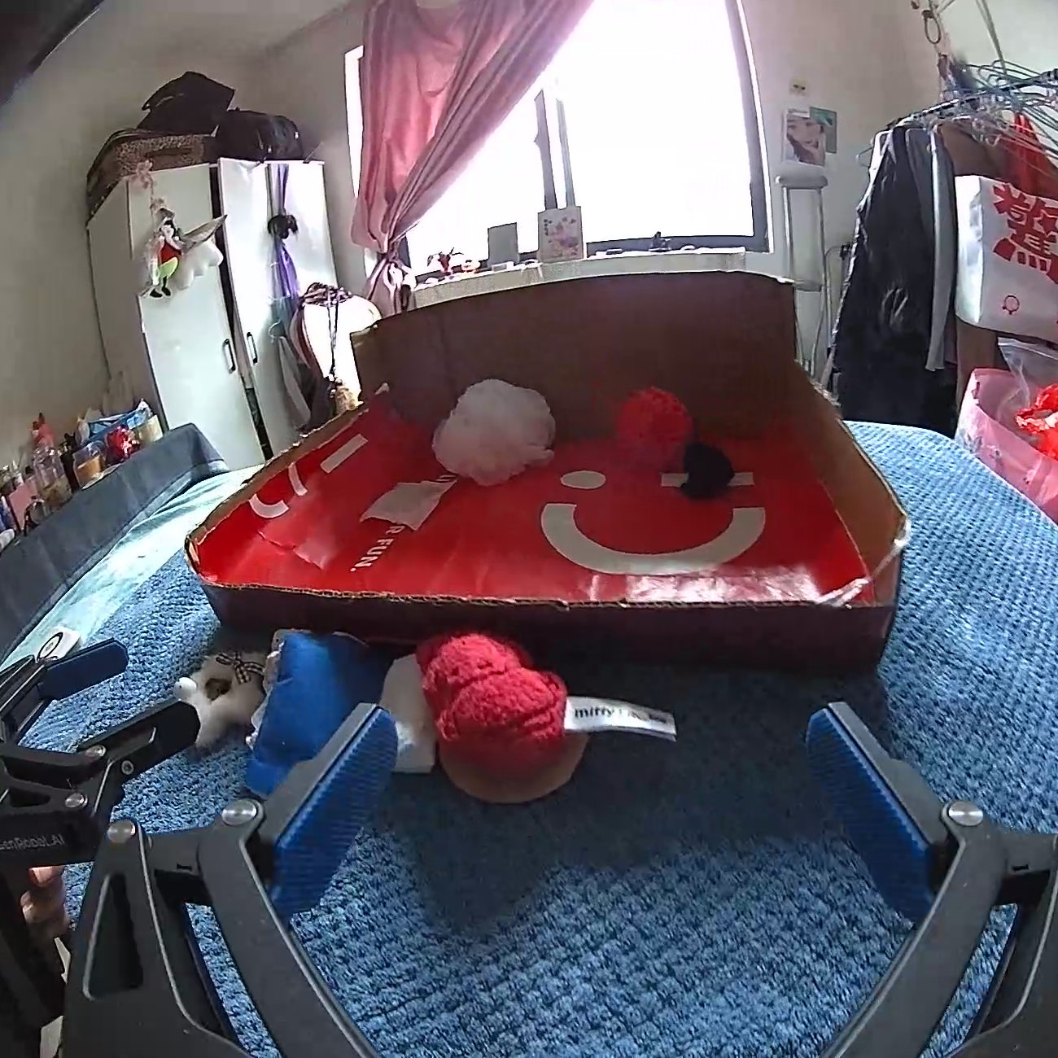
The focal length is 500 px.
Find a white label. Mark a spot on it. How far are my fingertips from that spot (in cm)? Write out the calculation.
Where the fingertips would meet: pixel (605, 703), depth ≈ 12.9 cm
White label: pixel (588, 714), depth ≈ 15.4 cm
Forward = object depth - fingertip depth = 15.4 - 12.9 = 2.5 cm
Right of the fingertips ≈ -0.5 cm
Down from the fingertips ≈ 1.1 cm
Distance = √(forward² + right² + down²) = √(2.5² + (-0.5)² + 1.1²) = 2.8 cm
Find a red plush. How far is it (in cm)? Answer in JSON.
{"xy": [497, 710], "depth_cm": 14.1}
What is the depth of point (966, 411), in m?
0.665
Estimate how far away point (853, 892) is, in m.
0.111
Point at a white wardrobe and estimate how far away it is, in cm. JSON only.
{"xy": [198, 351], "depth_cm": 115.3}
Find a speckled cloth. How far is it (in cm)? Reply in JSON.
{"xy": [678, 905], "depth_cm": 11.9}
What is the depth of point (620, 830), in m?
0.143
